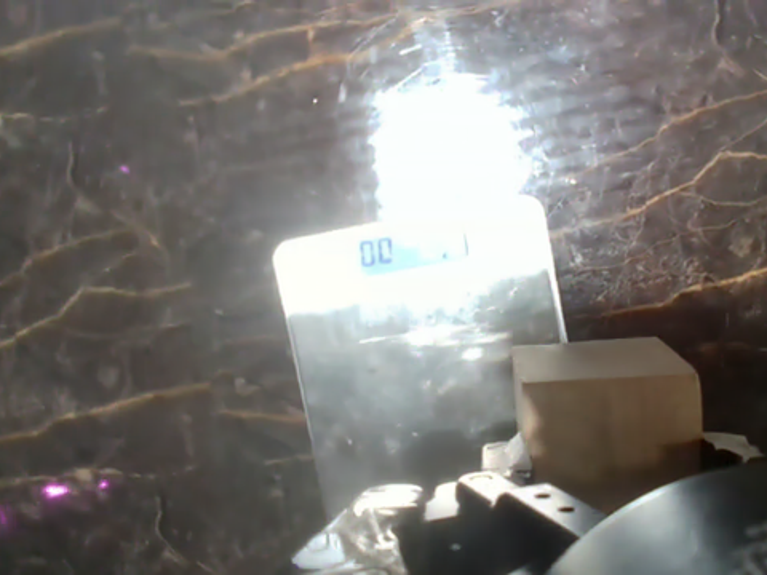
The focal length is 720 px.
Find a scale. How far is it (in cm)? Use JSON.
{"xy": [416, 294], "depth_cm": 27.8}
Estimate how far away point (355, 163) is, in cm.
28.4
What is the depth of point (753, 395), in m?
0.29
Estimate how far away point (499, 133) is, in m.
0.28
